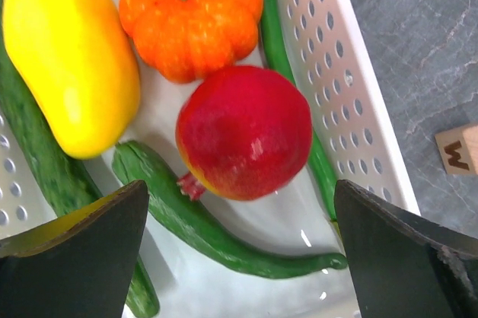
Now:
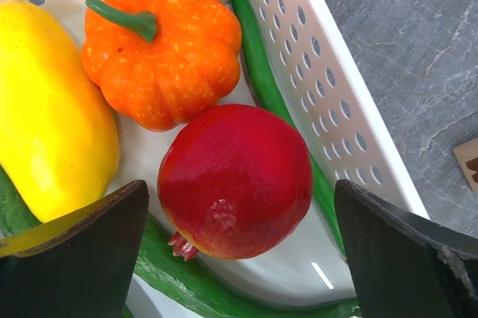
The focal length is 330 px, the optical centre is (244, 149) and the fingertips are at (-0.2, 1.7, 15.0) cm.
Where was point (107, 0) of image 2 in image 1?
out of view
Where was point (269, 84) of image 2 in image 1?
[280, 55]
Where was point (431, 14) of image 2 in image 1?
[431, 13]
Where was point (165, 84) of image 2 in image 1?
[193, 38]
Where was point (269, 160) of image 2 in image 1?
[276, 118]
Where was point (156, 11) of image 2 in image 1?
out of view
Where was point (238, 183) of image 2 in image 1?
[246, 135]
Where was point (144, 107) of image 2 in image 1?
[171, 57]
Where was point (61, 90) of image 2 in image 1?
[97, 33]
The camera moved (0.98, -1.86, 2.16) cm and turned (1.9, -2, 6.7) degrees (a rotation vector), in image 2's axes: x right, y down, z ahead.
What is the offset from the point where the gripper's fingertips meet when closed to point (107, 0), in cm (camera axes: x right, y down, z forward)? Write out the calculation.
Same point in image 1: out of view, so can't triangulate
Estimated depth ≈ 15.6 cm
Right of the camera = (x - centre x) × depth / focal length = (107 - 244) × 15.6 / 330 = -6.5 cm
Down from the camera = (y - centre y) × depth / focal length = (0 - 149) × 15.6 / 330 = -7.0 cm
From the fingertips = (right, down, depth) - fingertips = (-6.5, -7.0, 15.6) - (-0.2, 1.7, 15.0) = (-6.3, -8.7, 0.6) cm
Between the fingers? no
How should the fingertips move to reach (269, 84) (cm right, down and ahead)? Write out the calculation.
Same point in image 1: (280, 55)
Lens distortion: small
Without the rotation = (280, 55) rotated by (-1.9, 2, -6.7) degrees = (281, 62)
Parallax in y = 62 - 84 = -22 px
Pixels from centre = 62 - 149 = -87 px
Depth = (focal length × move down - pixels from centre × move ahead) / parallax = (330 × (-1.86) - (-87) × 2.16) / (-22) = (-613.8 - (-187.92)) / (-22) = -425.88 / (-22) = 19.4 cm
Right of the camera = (x - centre x) × depth / focal length = (269 - 244) × 19.4 / 330 = 1.5 cm
Down from the camera = (y - centre y) × depth / focal length = (84 - 149) × 19.4 / 330 = -3.8 cm
From the fingertips = (right, down, depth) - fingertips = (1.5, -3.8, 19.4) - (-0.2, 1.7, 15.0) = (1.7, -5.5, 4.4) cm
Between the fingers? no
